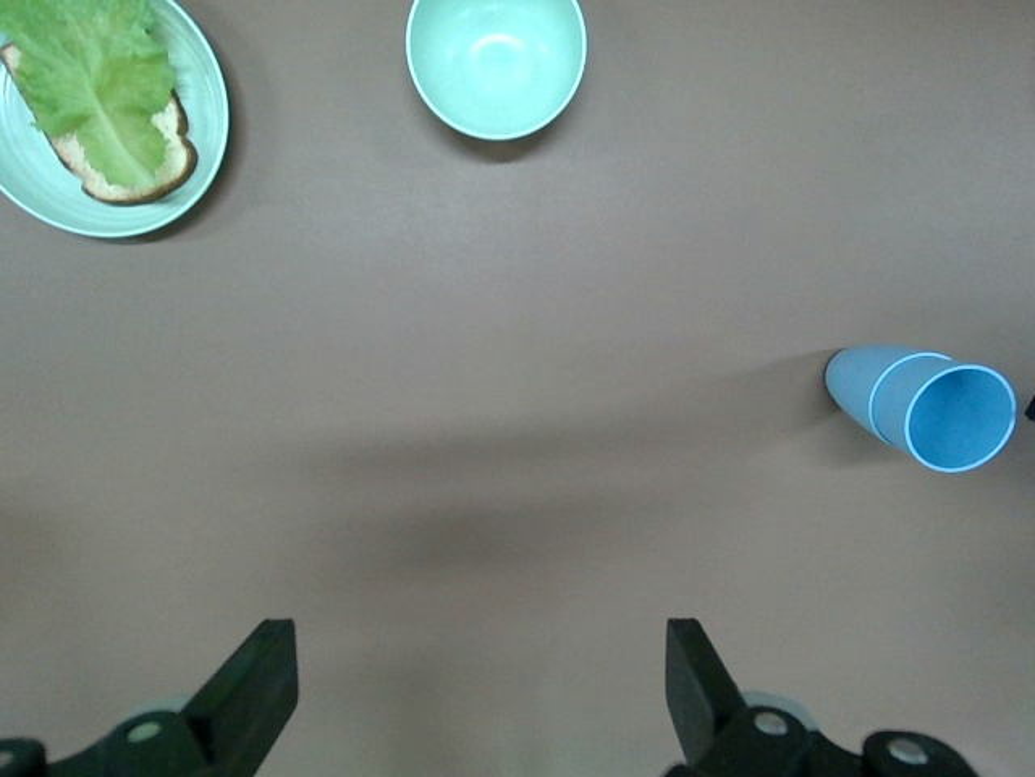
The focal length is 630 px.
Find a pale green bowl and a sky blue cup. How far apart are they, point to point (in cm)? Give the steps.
Pale green bowl: pixel (497, 65), depth ≈ 51.2 cm
Sky blue cup: pixel (946, 411), depth ≈ 50.0 cm
Difference in the image plane ≈ 46.1 cm
Depth difference = 51.2 − 50.0 = 1.2 cm
Straight-line distance = √(difference in the image plane² + depth difference²) = √(46.1² + 1.2²) = 46.1 cm
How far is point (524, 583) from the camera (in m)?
0.596
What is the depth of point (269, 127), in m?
0.517
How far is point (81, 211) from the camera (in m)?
0.510
